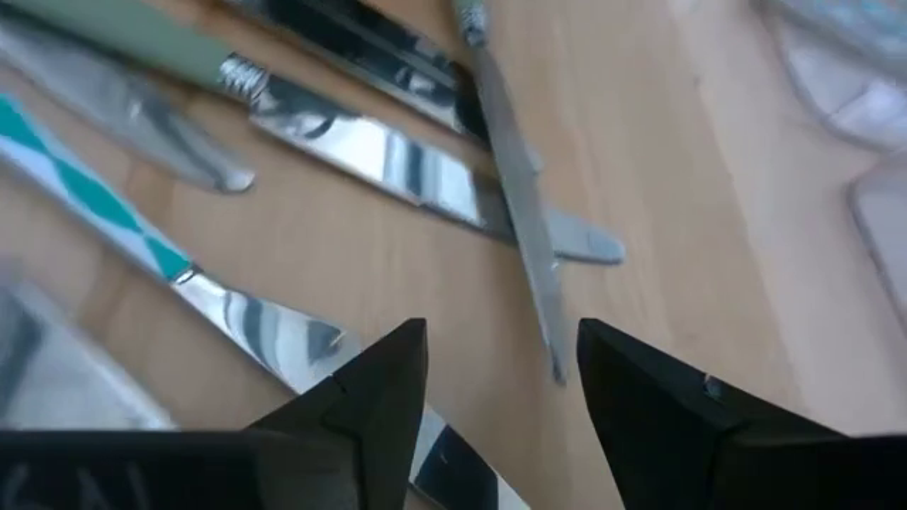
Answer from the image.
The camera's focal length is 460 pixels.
If the goal is to get the green handle seen at x=118, y=33 farther from the photo's vertical midline, should I tap its right or left side?
Answer: right
Relative to the gripper in the camera image, which side does the green handle seen at x=118, y=33 leave unoccupied, left or right?
Answer: right
Of two statements, 'the teal-patterned knife seen at x=294, y=342 is left of the centre' and 'the teal-patterned knife seen at x=294, y=342 is right of the centre', which is true, the first or the second?
Answer: the first
If the gripper ignored the item closer to the image's bottom edge, which of the green handle seen at x=118, y=33 or the green-handled knife seen at x=347, y=139 would it pick?
Answer: the green handle
